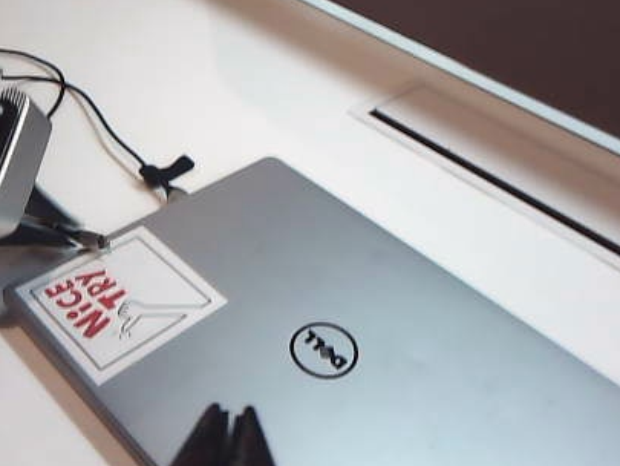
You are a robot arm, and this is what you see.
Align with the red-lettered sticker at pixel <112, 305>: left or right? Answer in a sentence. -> I'm going with left.
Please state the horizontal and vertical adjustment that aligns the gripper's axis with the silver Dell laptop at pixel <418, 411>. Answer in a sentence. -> In the tool frame, pointing the fingers straight at the silver Dell laptop at pixel <418, 411> calls for a shift of 0.070 meters to the right and 0.233 meters down.
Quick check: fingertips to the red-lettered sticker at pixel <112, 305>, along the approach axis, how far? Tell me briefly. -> Looks like 0.247 meters.
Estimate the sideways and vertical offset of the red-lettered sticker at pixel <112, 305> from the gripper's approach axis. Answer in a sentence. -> Aligning the claw with the red-lettered sticker at pixel <112, 305> in gripper coordinates takes 0.108 meters to the left and 0.208 meters down.
